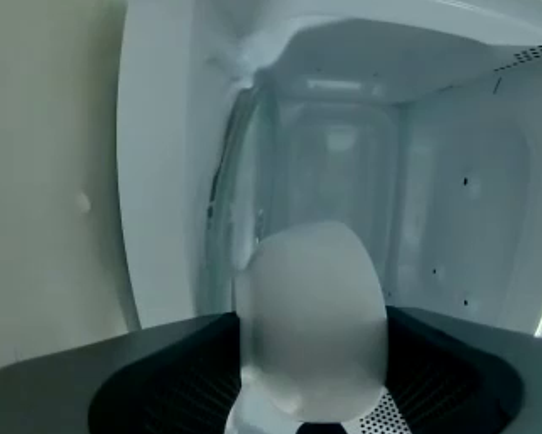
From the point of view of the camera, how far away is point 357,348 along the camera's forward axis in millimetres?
79

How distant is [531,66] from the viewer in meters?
0.080

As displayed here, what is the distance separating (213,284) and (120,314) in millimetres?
52

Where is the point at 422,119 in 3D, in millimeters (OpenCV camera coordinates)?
(170, -109, 241)

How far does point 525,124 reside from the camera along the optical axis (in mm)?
97

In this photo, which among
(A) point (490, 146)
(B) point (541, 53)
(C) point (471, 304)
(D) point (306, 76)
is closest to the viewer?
(B) point (541, 53)

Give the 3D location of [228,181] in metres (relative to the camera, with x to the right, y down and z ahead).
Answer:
(-0.021, -0.017, 0.124)

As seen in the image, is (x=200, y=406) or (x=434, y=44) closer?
(x=200, y=406)

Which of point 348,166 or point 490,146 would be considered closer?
point 490,146

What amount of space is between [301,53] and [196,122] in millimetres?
134

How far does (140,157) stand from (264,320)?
73 mm

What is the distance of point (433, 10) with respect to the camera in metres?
0.070

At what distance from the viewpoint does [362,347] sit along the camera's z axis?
0.079 metres

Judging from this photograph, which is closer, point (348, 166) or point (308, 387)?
point (308, 387)

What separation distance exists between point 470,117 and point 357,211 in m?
0.203

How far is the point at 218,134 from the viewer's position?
11.9 cm

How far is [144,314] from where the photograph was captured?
111mm

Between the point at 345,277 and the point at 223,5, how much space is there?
112mm

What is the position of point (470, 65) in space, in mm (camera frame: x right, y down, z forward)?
(132, -101, 120)

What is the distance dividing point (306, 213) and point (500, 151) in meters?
0.252

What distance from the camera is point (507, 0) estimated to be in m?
0.049

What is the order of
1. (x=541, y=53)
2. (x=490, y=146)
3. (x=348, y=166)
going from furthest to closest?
(x=348, y=166) → (x=490, y=146) → (x=541, y=53)

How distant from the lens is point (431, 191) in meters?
0.250
